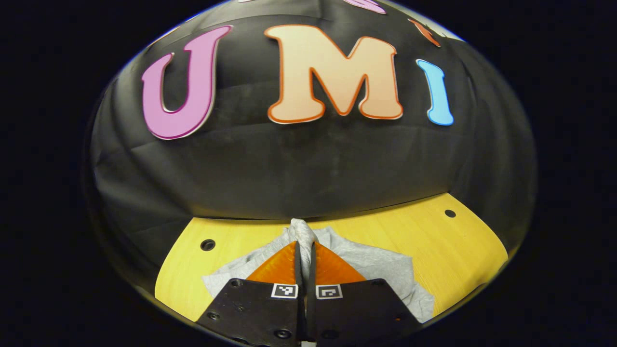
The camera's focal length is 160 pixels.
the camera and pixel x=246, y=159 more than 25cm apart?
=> Yep
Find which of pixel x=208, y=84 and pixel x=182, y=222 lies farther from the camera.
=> It's pixel x=182, y=222.
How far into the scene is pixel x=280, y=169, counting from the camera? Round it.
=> Its depth is about 38cm.
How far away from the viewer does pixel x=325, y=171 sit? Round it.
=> Roughly 39cm.
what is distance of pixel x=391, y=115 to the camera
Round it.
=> About 33cm from the camera.
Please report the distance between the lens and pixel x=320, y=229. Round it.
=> Roughly 43cm from the viewpoint.
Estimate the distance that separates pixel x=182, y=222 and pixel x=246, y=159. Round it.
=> Roughly 41cm.
